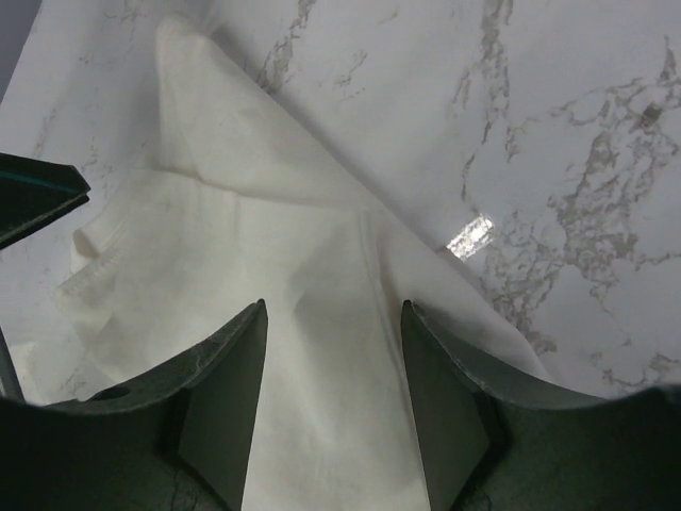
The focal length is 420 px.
[request] The spot at [544, 69] from the spot at [169, 267], distance, in centimeters? Return JSON.
[reply] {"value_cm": 19.8}
[request] Checking: how far is the spot at [319, 278] from my camera right now, in centimeters? Return JSON.
[reply] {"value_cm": 16.9}
[request] Check: the spot at [376, 482] nearer than 6.4 cm to camera? Return JSON.
[reply] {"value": false}
